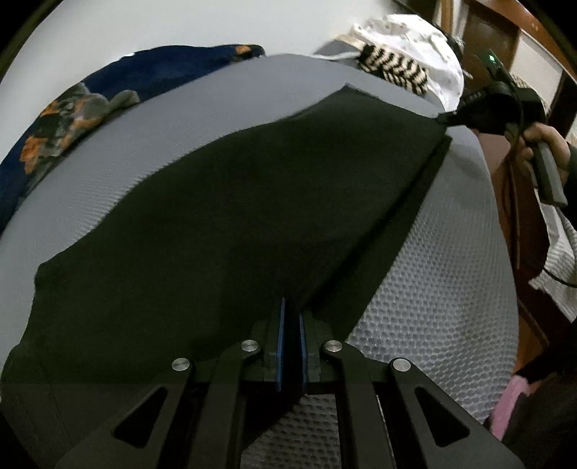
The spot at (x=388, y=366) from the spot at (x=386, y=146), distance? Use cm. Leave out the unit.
21.8
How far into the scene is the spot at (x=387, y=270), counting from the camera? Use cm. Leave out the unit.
15.1
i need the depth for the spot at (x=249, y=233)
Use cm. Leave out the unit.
14.9
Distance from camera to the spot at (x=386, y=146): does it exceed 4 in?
yes
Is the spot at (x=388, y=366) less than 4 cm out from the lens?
no
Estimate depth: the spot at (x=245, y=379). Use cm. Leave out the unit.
6.1
